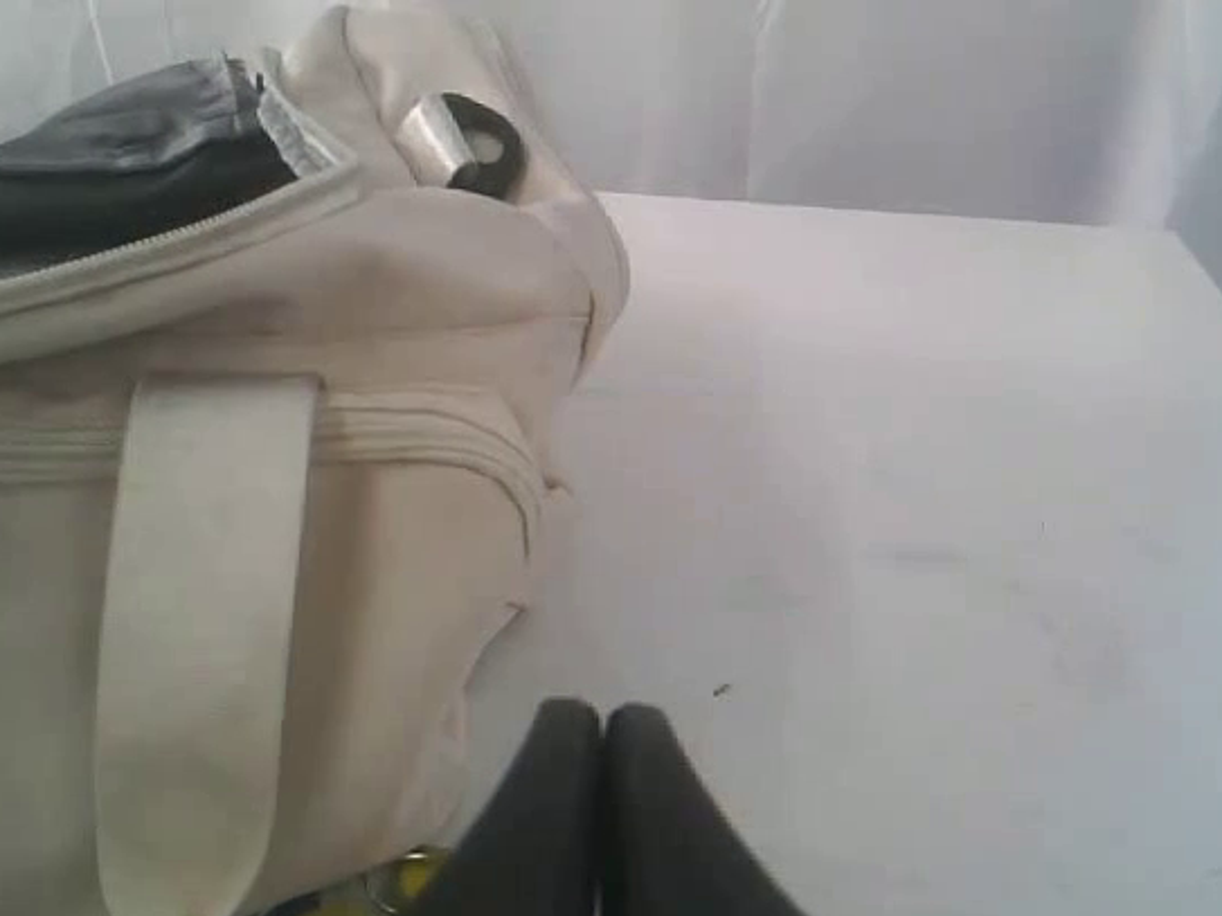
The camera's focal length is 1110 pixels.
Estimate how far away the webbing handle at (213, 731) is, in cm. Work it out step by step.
Actual size ≈ 3.5 cm
Edges: (95, 721), (279, 738)
Apparent size = √((279 - 95)² + (738 - 721)²) = 185 px
Distance from the camera = focal length × actual size / apparent size = 1110 × 3.5 / 185 = 21.0 cm
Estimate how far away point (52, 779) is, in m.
0.235
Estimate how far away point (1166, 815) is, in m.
0.322
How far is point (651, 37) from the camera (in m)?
0.729
